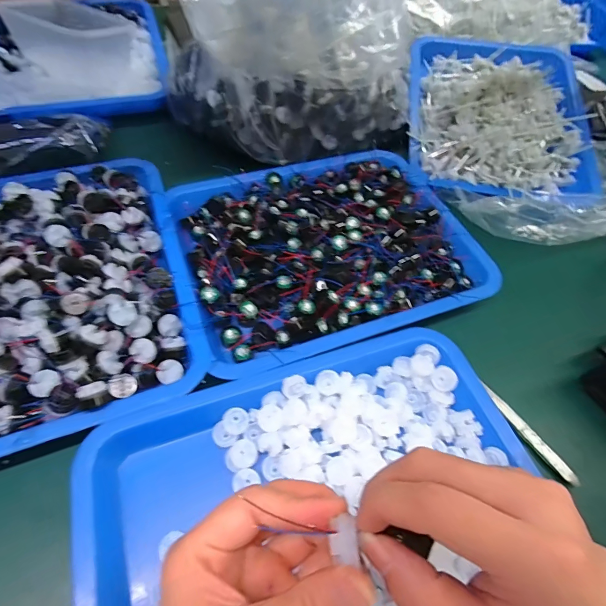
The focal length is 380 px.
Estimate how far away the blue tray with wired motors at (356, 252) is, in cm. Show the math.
Edge pixels: (204, 334), (496, 264)
True span ≈ 33.6 cm
Span in the image = √((496 - 204)² + (334 - 264)²) = 300 px
Distance = focal length × true span / span in the image = 380 × 33.6 / 300 = 42.6 cm
